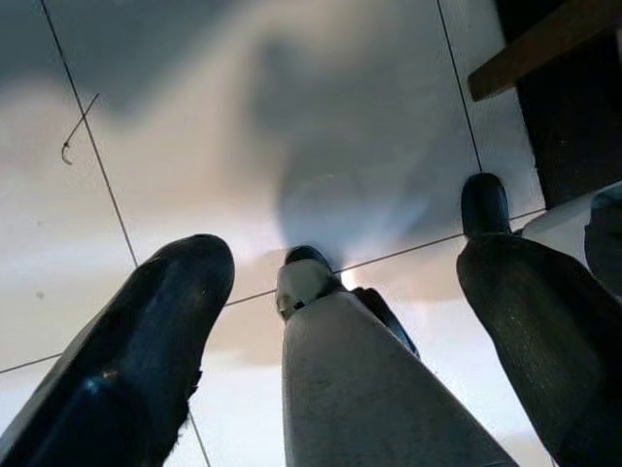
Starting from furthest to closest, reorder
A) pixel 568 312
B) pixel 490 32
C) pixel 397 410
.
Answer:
pixel 490 32 > pixel 397 410 > pixel 568 312

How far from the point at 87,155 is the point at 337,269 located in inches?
17.08

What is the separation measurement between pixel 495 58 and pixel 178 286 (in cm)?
58.3

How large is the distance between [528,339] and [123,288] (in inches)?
3.03

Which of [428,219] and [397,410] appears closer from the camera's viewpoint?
[397,410]

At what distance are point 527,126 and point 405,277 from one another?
0.310 m

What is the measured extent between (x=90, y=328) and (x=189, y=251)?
0.084 feet

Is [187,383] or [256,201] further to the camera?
[256,201]

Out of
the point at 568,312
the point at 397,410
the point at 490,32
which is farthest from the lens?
the point at 490,32

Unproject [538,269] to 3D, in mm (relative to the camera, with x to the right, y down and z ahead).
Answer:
(43, 7, 76)

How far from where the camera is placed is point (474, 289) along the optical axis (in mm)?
98

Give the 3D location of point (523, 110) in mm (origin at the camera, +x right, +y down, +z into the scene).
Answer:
(331, -195, 626)

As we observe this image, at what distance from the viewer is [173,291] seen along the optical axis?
7.3 cm

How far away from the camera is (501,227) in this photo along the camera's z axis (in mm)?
611

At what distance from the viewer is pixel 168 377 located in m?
0.066

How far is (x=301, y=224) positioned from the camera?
635mm

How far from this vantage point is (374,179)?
0.635 meters

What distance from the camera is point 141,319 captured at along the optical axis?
6.4cm

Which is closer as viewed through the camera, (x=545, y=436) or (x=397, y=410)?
(x=545, y=436)

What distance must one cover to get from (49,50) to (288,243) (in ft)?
1.546

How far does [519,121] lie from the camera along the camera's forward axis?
63.2 centimetres

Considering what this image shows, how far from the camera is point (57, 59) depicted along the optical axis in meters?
0.601

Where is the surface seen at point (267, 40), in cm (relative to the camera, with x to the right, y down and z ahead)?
(-7.4, -30.0, 61.3)
